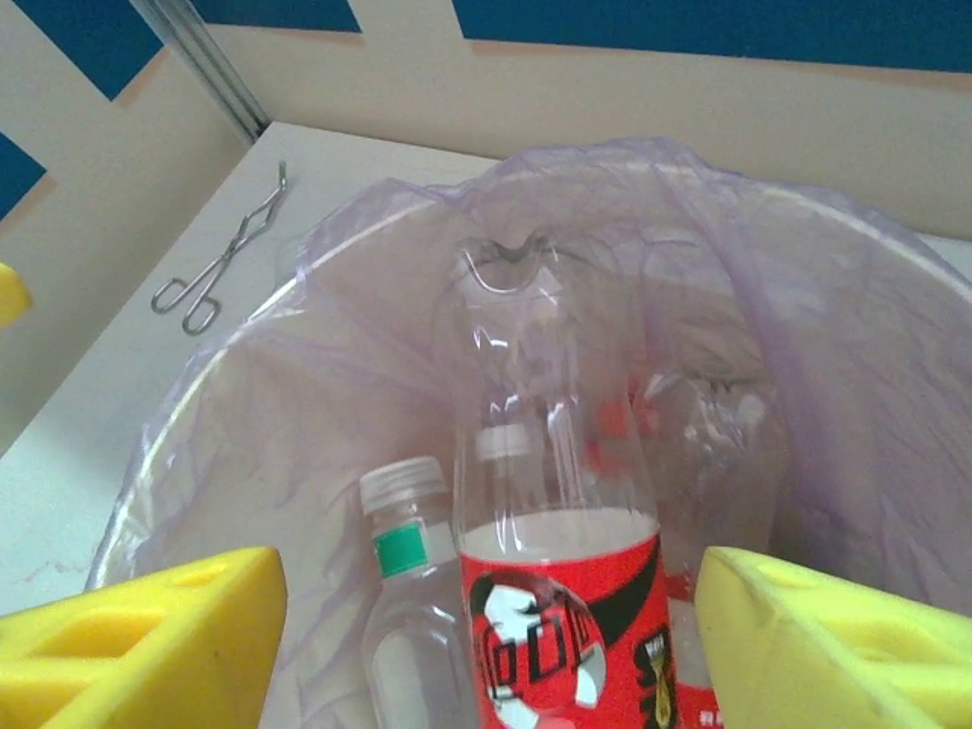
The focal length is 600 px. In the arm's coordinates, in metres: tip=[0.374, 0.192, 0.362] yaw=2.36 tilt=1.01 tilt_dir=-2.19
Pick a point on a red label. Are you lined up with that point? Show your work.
Red label: at (571, 638)
Spot straight below the gripper: (574, 638)
Gap right in the picture ≈ -0.001 m
Gap up in the picture ≈ -0.001 m
Picture right, in the arm's axes = (cos(yaw), sin(yaw)) = (cos(2.36), sin(2.36)) = (-0.710, 0.704)
Picture up, in the arm's axes = (-sin(yaw), cos(yaw)) = (-0.704, -0.710)
Move = gap right × picture right + gap up × picture up = -0.001 × (-0.710, 0.704) + (-0.001) × (-0.704, -0.710) = (0.001, 0.000) m
Target = tip + move = (0.374, 0.192) + (0.001, 0.000) = (0.375, 0.192) m
Distance to move = √(0.001² + 0.000²) = 0.001 m
Lined up (within 0.02 m)? 0.001 < 0.02, so yes
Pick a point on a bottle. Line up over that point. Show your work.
Bottle: at (555, 523)
Spot straight below the gripper: (574, 638)
Gap right in the picture ≈ -0.002 m
Gap up in the picture ≈ 0.032 m
Picture right, in the arm's axes = (cos(yaw), sin(yaw)) = (cos(2.36), sin(2.36)) = (-0.710, 0.704)
Picture up, in the arm's axes = (-sin(yaw), cos(yaw)) = (-0.704, -0.710)
Move = gap right × picture right + gap up × picture up = -0.002 × (-0.710, 0.704) + 0.032 × (-0.704, -0.710) = (-0.021, -0.024) m
Target = tip + move = (0.374, 0.192) + (-0.021, -0.024) = (0.353, 0.168) m
Distance to move = √((-0.021)² + (-0.024)²) = 0.032 m
Lined up already (within 0.02 m)? 0.032 ≥ 0.02, so no
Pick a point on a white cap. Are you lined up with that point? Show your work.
White cap: at (410, 479)
Spot straight below the gripper: (574, 638)
Gap right in the picture ≈ -0.078 m
Gap up in the picture ≈ 0.074 m
Picture right, in the arm's axes = (cos(yaw), sin(yaw)) = (cos(2.36), sin(2.36)) = (-0.710, 0.704)
Picture up, in the arm's axes = (-sin(yaw), cos(yaw)) = (-0.704, -0.710)
Move = gap right × picture right + gap up × picture up = -0.078 × (-0.710, 0.704) + 0.074 × (-0.704, -0.710) = (0.003, -0.107) m
Target = tip + move = (0.374, 0.192) + (0.003, -0.107) = (0.377, 0.085) m
Distance to move = √(0.003² + (-0.107)²) = 0.107 m
Lined up (within 0.02 m)? 0.107 ≥ 0.02, so no
